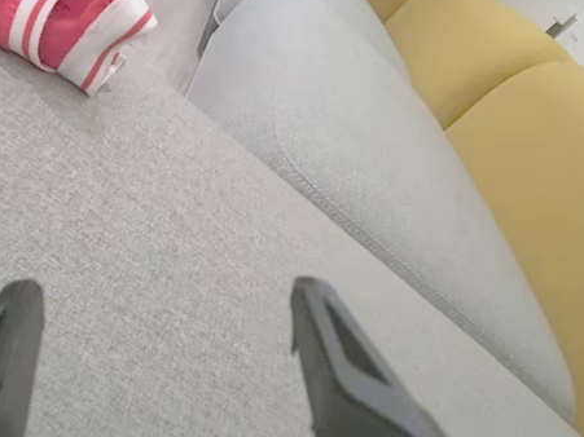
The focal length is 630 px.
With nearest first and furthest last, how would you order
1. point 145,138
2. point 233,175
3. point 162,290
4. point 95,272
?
1. point 95,272
2. point 162,290
3. point 145,138
4. point 233,175

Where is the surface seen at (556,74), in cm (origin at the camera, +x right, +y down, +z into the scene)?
(59.7, -33.0, 160.5)

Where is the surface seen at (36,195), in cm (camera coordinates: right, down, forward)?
(-9.8, -0.9, 23.3)

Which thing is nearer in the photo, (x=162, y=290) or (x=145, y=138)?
(x=162, y=290)

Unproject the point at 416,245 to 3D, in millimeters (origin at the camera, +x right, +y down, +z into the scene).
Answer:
(133, 30, 734)

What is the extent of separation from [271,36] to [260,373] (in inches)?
34.95

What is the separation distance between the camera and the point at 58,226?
230 mm

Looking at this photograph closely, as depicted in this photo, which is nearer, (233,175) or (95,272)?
(95,272)

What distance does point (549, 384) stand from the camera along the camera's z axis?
810mm

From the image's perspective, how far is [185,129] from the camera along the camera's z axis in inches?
15.21

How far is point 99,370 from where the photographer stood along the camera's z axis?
201 millimetres

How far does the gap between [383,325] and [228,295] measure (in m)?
0.14

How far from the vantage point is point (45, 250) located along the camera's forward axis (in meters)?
0.22

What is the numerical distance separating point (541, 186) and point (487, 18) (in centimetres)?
93.8

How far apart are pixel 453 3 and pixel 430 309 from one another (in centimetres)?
208.5

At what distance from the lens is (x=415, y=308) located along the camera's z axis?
47.0cm

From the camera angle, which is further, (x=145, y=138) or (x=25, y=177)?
(x=145, y=138)

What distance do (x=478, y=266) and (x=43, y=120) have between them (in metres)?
0.65

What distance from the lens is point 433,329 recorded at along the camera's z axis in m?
0.47

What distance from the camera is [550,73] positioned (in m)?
1.63

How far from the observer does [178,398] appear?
21.9 centimetres

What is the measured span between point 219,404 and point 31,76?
0.18m

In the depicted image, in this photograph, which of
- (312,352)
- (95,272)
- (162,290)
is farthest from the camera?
(162,290)
